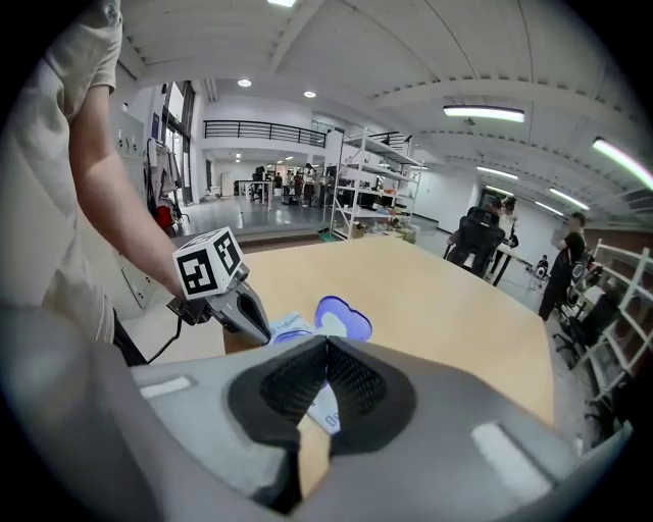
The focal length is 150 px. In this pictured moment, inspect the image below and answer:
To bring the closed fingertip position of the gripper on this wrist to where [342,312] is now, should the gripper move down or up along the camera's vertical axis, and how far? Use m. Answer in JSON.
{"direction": "down", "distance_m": 0.048}

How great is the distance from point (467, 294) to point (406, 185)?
12.332ft

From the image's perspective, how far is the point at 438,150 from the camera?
3.785 meters

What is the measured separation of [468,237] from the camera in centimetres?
136.4

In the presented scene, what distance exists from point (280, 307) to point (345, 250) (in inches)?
17.29

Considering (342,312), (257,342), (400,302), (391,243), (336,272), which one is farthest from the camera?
(391,243)

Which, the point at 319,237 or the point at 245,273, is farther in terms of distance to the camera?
the point at 319,237

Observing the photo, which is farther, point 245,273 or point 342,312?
point 342,312

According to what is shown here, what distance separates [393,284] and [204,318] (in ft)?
1.695

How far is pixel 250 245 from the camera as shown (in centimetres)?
227.2

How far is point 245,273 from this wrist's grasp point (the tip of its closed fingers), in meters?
0.185

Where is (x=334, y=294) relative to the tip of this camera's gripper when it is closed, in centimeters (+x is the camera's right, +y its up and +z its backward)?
(2.6, -4.5, -32.0)

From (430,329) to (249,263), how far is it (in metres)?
0.606

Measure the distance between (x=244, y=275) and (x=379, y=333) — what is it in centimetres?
30.2

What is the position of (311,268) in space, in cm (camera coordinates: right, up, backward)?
(-5.5, -3.3, -53.7)

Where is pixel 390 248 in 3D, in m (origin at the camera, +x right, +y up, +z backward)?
(0.343, 0.061, -0.802)

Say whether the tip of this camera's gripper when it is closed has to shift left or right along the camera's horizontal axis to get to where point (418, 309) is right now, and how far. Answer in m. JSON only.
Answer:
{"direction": "right", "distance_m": 0.271}

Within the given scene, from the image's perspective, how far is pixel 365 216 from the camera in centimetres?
263.8

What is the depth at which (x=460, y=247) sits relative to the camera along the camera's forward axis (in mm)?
1494

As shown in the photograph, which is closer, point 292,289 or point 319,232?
point 292,289

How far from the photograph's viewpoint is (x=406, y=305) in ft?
1.334

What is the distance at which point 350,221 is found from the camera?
2665 mm

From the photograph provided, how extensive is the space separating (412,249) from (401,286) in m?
0.455

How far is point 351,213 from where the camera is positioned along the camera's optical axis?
262.6 cm

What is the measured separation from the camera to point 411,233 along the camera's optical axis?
335.7 centimetres

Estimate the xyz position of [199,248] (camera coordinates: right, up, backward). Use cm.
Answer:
(-15.7, 1.4, -15.6)

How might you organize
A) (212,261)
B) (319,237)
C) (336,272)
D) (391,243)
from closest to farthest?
(212,261)
(336,272)
(391,243)
(319,237)
